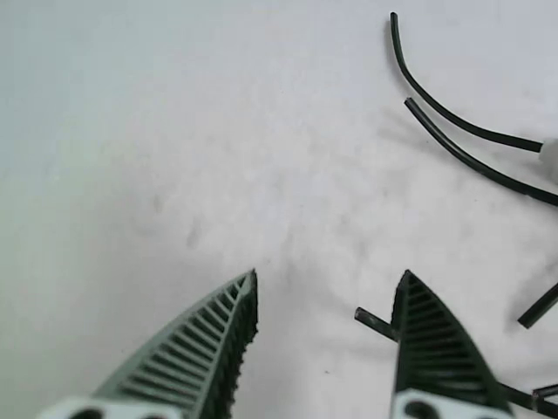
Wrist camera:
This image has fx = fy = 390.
[INFO] sensor-to-spot at <280, 224> distance: 192 millimeters
[INFO] est. distance the spot at <546, 355> to the spot at <523, 122>: 111 millimeters
[INFO] 3D dist the spot at <69, 195> to the spot at <29, 268>: 43 millimeters
[INFO] the spot at <546, 355> distance from lens: 150 millimeters
